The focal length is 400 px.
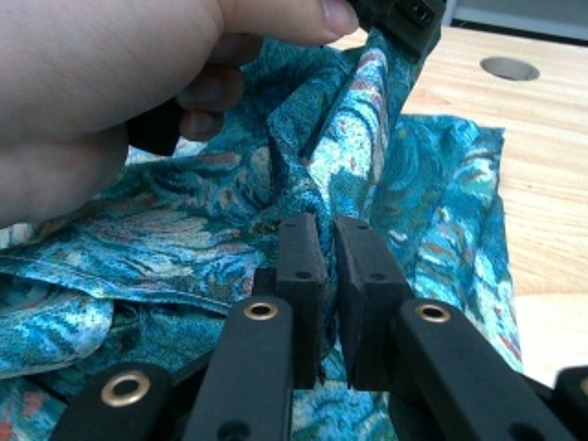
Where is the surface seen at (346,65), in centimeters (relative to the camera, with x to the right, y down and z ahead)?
(2.3, -6.9, 17.6)

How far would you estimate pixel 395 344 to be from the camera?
0.070 metres

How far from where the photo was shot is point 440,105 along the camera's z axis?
0.307m

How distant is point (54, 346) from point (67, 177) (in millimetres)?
42

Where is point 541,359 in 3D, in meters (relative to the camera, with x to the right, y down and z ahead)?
(0.100, 0.056, 0.162)

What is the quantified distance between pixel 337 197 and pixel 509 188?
0.162 m

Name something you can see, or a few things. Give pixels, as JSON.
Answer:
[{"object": "cloth", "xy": [177, 228]}]

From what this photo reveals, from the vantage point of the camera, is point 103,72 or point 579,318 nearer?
point 103,72

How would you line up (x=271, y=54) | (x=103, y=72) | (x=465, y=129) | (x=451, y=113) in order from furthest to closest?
(x=451, y=113) → (x=465, y=129) → (x=271, y=54) → (x=103, y=72)

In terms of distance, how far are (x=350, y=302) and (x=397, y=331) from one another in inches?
0.51

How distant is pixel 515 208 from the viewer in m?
0.226

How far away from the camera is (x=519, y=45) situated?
1.307ft

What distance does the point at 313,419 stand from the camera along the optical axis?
0.130m

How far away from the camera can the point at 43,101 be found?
0.277 ft

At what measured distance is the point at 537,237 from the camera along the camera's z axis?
21.0 centimetres

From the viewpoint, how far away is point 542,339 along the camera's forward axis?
0.552 ft

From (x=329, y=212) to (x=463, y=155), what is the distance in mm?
130

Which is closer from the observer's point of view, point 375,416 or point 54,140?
point 54,140
